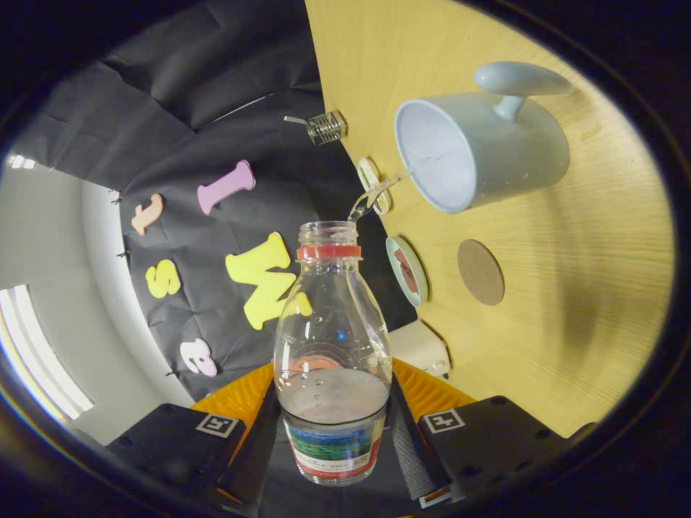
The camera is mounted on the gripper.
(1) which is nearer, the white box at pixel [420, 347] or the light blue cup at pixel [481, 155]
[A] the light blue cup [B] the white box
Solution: [A] the light blue cup
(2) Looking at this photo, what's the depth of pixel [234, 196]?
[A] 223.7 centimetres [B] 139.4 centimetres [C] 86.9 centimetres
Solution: [C] 86.9 centimetres
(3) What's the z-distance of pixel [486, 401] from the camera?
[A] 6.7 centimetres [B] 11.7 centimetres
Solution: [A] 6.7 centimetres
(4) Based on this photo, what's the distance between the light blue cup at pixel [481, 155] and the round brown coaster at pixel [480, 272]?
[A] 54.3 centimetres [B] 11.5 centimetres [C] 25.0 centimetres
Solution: [C] 25.0 centimetres
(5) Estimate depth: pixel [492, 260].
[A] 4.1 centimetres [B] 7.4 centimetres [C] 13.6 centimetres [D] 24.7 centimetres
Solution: [D] 24.7 centimetres
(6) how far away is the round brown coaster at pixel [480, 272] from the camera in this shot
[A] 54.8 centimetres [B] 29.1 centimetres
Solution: [B] 29.1 centimetres
